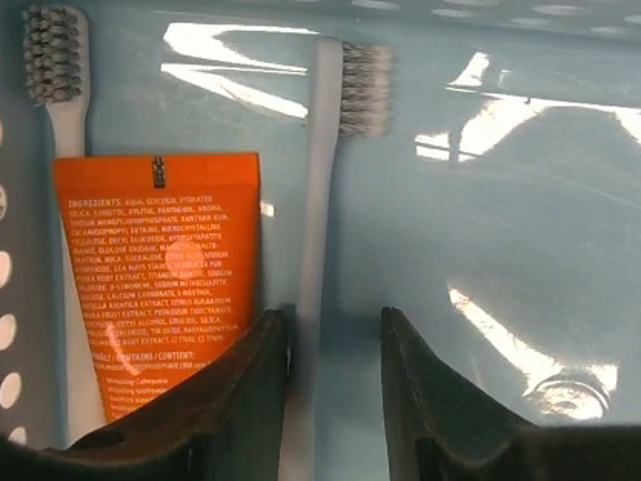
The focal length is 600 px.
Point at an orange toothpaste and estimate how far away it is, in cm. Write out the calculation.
Position in the image: (162, 229)
Endpoints: (79, 289), (255, 285)
Size in the image = sqrt((255 - 79)^2 + (289 - 285)^2) = 176 px
Physical size ≈ 3.9 cm
Depth = focal length * physical size / size in the image = 600 * 3.9 / 176 = 13.3 cm
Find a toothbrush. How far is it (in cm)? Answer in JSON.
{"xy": [56, 29], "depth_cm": 12.5}
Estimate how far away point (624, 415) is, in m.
0.158
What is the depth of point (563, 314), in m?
0.151
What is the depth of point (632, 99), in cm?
13.4
